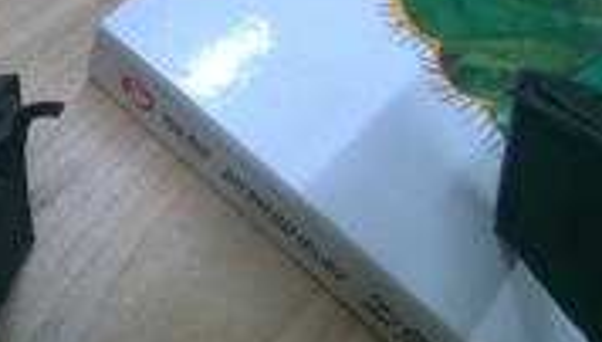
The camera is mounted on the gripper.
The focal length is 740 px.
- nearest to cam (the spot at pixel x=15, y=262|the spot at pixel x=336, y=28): spot at pixel x=15, y=262
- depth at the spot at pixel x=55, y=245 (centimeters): 10.4
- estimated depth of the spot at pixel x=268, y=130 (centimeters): 10.6
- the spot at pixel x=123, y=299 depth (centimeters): 10.5
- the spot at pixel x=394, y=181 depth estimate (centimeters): 11.0
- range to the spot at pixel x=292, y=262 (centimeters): 11.7
